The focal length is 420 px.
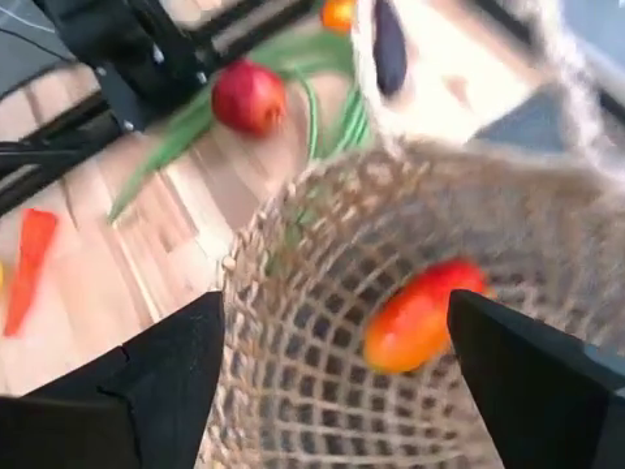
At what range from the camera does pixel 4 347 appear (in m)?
0.47

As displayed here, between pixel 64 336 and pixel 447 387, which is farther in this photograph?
pixel 64 336

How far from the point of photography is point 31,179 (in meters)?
0.52

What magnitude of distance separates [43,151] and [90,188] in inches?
2.58

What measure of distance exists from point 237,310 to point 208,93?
34.5 centimetres

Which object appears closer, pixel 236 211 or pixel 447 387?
pixel 447 387

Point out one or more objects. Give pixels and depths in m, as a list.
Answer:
- red-orange fruit (418,319): 0.335 m

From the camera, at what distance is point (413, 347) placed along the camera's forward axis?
336 millimetres

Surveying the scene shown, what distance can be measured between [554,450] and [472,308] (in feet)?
0.10

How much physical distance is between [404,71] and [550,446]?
0.47m

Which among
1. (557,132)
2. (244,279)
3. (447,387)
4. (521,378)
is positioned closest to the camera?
(521,378)

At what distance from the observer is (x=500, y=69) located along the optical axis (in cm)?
46.7

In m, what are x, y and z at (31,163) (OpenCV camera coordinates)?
(-0.334, -0.084, 0.493)

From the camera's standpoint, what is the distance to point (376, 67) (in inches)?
19.10

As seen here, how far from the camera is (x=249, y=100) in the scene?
0.46m

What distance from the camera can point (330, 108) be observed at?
48.8 centimetres

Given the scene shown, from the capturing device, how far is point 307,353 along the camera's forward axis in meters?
0.38

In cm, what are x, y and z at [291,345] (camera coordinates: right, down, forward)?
(-1.9, 9.9, 37.8)
